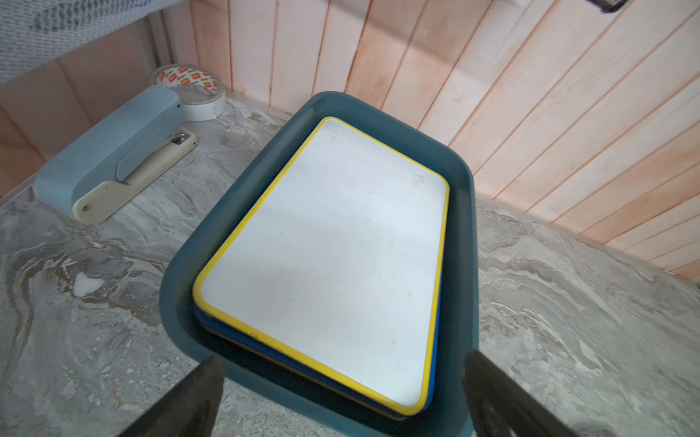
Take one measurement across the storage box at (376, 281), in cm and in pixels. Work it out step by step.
True span ≈ 24.6 cm
Opposite edges: (219, 200), (478, 334)
Apparent span = √((478 − 219)² + (334 − 200)²) = 292 px
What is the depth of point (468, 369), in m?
0.09
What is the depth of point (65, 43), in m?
0.18
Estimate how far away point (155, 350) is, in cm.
20.0
